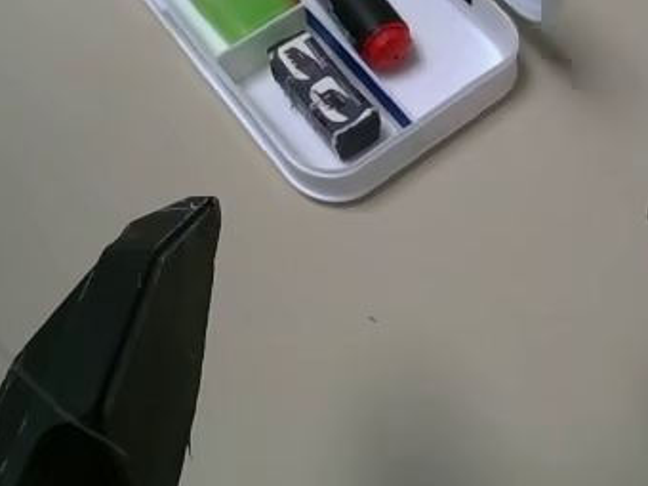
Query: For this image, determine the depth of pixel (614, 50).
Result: 9.3 inches
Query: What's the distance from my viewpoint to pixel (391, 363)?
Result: 8.2 inches
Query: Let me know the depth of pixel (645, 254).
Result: 8.3 inches
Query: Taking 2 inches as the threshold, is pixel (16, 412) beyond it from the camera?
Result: Yes
